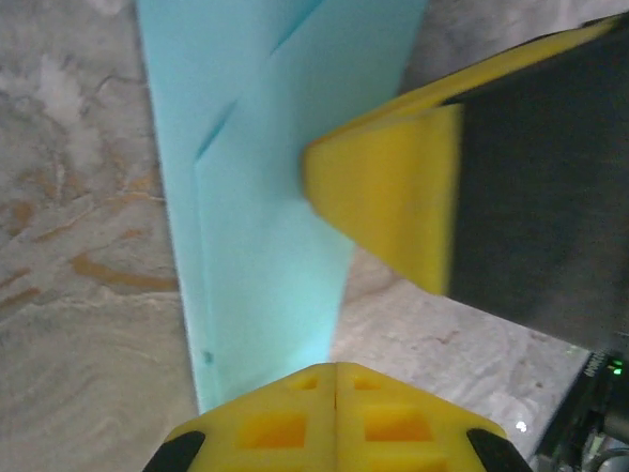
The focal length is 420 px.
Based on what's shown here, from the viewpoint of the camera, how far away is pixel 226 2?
0.261 ft

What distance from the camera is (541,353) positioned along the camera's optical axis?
0.244 meters

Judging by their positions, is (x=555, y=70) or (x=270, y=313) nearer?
(x=555, y=70)

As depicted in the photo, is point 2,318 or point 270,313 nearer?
point 2,318

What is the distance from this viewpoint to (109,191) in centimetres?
7.3

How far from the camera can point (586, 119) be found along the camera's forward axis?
0.196ft

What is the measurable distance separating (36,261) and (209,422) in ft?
0.124

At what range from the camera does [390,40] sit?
0.111m

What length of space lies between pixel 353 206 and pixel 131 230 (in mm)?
43

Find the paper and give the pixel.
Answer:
[262,185]

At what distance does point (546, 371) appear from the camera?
256 mm

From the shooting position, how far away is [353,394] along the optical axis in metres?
0.074

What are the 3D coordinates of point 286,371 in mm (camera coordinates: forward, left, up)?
(110, 7, -35)

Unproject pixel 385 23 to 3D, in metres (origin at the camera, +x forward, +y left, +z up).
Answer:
(0.108, -0.019, 0.056)

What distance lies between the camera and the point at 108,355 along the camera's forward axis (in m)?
0.079

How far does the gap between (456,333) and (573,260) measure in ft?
0.346

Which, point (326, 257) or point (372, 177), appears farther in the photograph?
point (326, 257)

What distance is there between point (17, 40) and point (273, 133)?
0.047m
